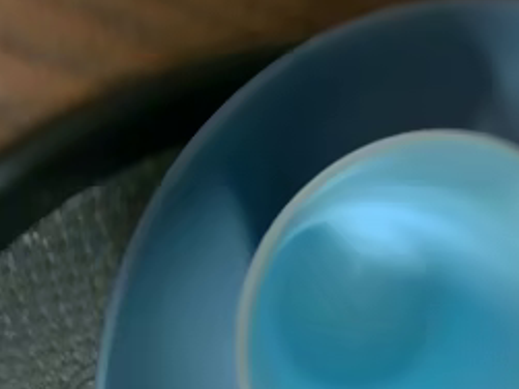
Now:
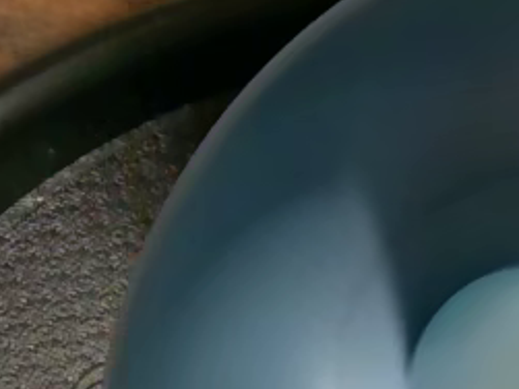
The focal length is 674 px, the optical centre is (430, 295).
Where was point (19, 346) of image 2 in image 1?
[23, 354]
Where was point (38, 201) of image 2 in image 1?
[34, 237]
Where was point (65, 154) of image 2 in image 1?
[55, 200]
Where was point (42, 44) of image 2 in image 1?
[32, 118]
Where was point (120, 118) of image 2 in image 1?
[97, 171]
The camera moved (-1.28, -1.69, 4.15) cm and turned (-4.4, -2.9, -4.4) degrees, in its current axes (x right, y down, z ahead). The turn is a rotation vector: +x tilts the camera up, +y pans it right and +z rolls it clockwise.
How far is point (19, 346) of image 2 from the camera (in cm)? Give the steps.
In image 1: (23, 354)
Lens distortion: too large to triangulate
Depth: about 14.1 cm
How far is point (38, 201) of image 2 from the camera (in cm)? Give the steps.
In image 1: (34, 237)
Lens distortion: small
Corrected for the turn = (34, 237) rotated by (4.4, 2.9, 4.4) degrees = (82, 158)
Disparity in x = 82 - 38 = 44 px
Pixels from centre = 82 - 430 = -348 px
Depth = (focal length * move right - pixels from centre * move ahead) / disparity = (674 * (-1.28) - (-348) * 4.15) / 44 = (-862.72 - (-1444.2)) / 44 = 581.48 / 44 = 13.2 cm
